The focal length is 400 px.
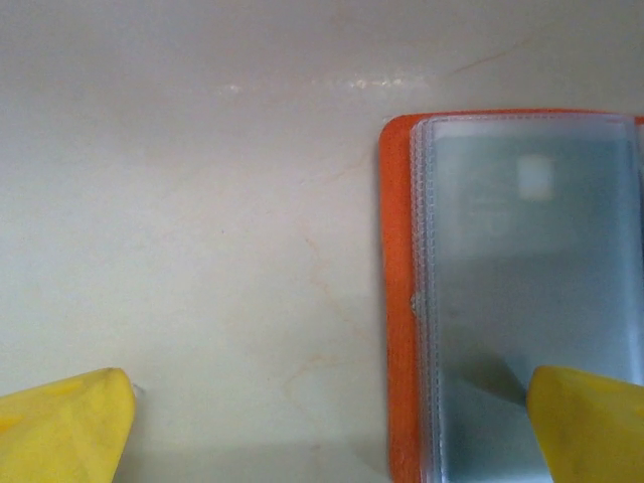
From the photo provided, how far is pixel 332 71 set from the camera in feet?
0.376

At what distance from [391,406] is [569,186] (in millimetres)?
74

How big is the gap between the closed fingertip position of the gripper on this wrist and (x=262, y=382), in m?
0.021

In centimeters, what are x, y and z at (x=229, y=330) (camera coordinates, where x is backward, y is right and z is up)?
(-10.6, -2.5, -2.4)

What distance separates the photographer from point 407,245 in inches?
4.25

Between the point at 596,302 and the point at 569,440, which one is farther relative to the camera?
the point at 596,302

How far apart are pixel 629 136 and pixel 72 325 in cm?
15.7

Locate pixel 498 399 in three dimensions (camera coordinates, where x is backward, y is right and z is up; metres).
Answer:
(-0.099, 0.045, -0.040)

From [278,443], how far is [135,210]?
0.241ft

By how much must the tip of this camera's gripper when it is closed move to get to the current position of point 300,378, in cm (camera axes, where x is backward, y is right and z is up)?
(-1.2, -0.7, -0.2)

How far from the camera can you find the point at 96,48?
0.112 metres

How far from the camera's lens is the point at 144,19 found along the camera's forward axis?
0.372 ft

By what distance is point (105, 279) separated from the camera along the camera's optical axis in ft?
0.347

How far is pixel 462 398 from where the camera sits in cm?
10.0

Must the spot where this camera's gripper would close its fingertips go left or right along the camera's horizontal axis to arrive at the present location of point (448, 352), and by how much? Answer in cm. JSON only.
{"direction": "right", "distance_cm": 3.1}

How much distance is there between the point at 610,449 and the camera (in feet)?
0.222

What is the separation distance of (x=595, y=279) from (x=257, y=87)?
0.346ft

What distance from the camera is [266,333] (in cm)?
10.6

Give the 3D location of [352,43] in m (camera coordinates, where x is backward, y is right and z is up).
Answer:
(-0.116, 0.009, 0.058)

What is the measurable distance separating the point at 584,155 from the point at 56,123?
0.143 m

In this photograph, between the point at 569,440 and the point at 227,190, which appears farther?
the point at 227,190

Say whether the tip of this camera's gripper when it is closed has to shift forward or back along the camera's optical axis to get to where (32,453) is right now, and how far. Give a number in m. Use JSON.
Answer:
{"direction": "back", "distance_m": 0.028}

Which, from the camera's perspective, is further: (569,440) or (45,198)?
(45,198)

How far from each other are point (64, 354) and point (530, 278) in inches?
4.87

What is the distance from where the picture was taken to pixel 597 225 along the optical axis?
0.102 metres
